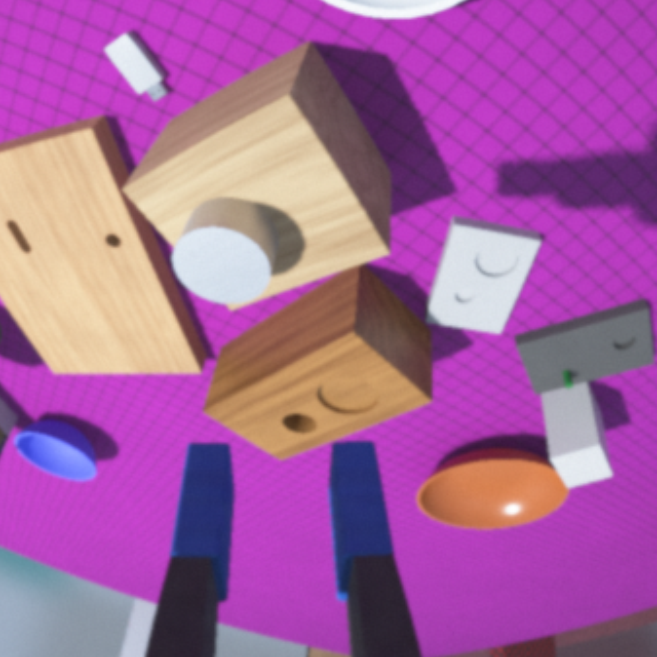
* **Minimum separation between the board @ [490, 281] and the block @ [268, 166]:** 37 millimeters
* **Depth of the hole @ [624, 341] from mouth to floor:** 4 millimeters
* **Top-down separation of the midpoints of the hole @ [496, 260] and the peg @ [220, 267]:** 124 millimeters
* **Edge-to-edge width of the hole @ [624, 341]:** 14 millimeters
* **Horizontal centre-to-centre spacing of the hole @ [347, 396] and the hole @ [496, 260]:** 94 millimeters
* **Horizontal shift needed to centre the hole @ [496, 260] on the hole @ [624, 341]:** 102 millimeters
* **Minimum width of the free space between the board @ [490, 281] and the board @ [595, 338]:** 14 millimeters
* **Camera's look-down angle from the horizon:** 43°
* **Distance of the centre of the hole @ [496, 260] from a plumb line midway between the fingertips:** 100 millimeters
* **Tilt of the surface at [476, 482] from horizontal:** 2°
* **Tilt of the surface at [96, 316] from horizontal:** 0°
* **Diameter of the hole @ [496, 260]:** 22 millimeters
